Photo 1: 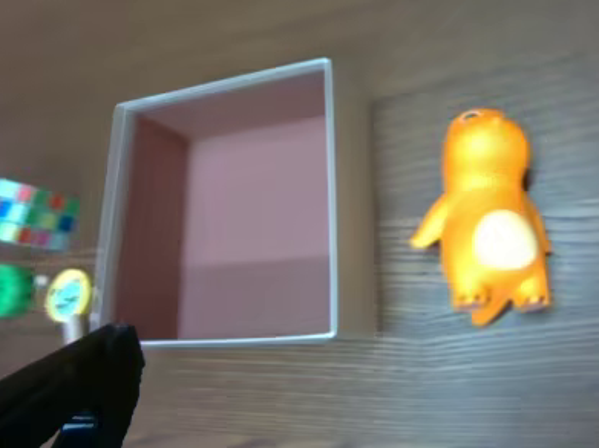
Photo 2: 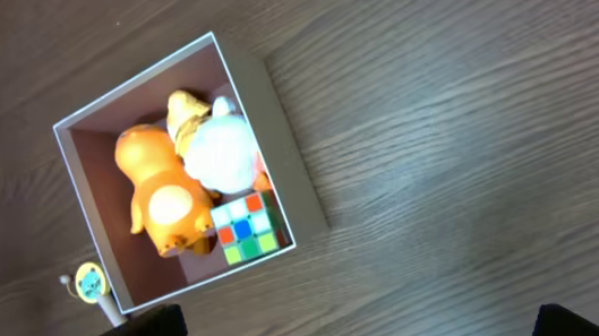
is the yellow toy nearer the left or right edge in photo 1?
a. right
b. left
a
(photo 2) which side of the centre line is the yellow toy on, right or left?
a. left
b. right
a
